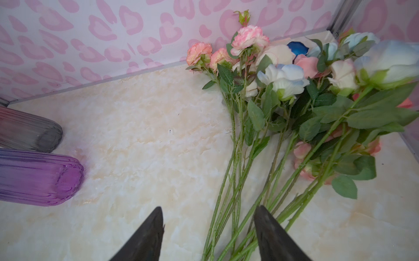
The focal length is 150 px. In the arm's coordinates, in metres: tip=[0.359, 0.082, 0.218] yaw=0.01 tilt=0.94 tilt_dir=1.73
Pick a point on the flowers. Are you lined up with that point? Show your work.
Flowers: pixel (271, 126)
Where the gripper would land, going straight down: (227, 210)
Gap right in the image ≈ 0.098 m
Gap up in the image ≈ 0.140 m
Image right, in the arm's axes = (cos(yaw), sin(yaw)) = (cos(0.01), sin(0.01)) = (1.000, 0.010)
Image up, in the arm's axes = (-sin(yaw), cos(yaw)) = (-0.010, 1.000)
Move = gap right × image right + gap up × image up = 0.098 × (1.000, 0.010) + 0.140 × (-0.010, 1.000) = (0.097, 0.141) m
Goal = tip + move = (0.359, 0.082) + (0.097, 0.141) = (0.456, 0.223) m
Length of the move = √(0.097² + 0.141²) = 0.171 m
Lined up (within 0.02 m)? 0.171 ≥ 0.02, so no
